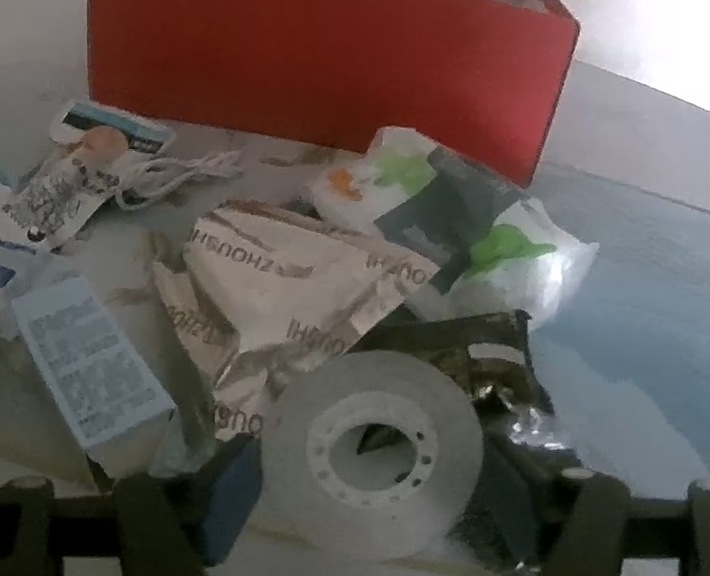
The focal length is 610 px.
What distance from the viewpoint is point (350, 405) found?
0.146 meters

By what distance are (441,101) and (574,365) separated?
16.3 cm

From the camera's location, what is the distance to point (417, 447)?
14.0 cm

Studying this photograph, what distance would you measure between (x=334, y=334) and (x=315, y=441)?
6.0cm

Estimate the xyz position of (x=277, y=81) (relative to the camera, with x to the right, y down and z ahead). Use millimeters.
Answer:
(-44, -116, 330)

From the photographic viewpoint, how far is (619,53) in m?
1.161

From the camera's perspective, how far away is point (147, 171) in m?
0.296

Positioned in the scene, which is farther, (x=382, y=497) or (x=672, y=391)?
(x=672, y=391)

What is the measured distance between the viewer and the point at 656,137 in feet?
1.554

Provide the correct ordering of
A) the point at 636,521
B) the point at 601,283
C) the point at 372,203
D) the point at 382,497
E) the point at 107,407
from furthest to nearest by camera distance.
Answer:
the point at 601,283 > the point at 372,203 > the point at 107,407 > the point at 382,497 > the point at 636,521

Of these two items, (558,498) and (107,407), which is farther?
(107,407)

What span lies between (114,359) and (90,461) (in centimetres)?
3.3

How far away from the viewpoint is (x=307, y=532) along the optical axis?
13.6 centimetres

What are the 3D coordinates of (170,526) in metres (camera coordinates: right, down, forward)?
(-0.026, 0.033, 0.079)

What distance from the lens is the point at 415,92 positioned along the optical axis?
1.063ft

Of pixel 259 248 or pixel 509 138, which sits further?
pixel 509 138

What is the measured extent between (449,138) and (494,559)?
239 mm

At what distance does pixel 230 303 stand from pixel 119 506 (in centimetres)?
11.2

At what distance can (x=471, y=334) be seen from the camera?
0.671 feet

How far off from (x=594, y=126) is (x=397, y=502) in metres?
0.416

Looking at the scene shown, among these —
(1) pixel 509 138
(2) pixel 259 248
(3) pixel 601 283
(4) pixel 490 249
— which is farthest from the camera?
(1) pixel 509 138

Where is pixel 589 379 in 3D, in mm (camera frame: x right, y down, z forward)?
(97, 38, 241)

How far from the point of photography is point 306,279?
203 mm
